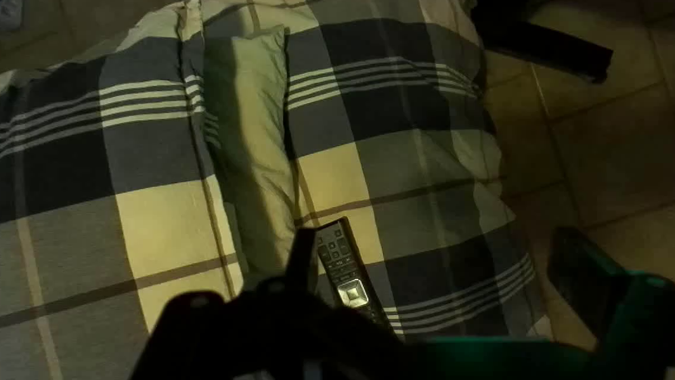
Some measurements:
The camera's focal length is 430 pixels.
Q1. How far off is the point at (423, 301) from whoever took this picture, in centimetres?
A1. 53.2cm

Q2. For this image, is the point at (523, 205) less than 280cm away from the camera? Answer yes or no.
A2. yes

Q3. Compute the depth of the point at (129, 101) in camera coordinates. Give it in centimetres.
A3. 39.3cm

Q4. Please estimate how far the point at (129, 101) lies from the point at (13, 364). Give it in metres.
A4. 0.237m

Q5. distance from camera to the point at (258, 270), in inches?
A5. 19.0in

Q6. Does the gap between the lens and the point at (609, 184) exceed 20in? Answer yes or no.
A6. yes

